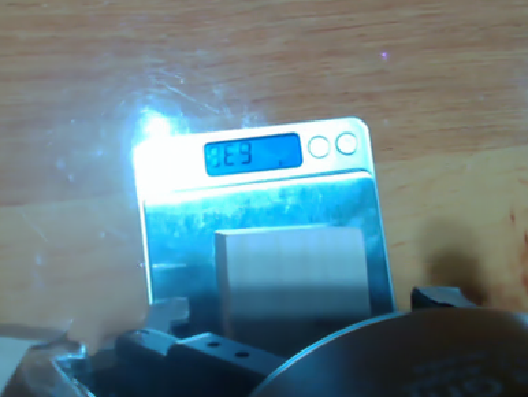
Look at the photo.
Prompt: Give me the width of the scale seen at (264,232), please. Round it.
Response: 10 cm.

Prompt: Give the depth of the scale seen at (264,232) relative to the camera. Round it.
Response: 22 cm.

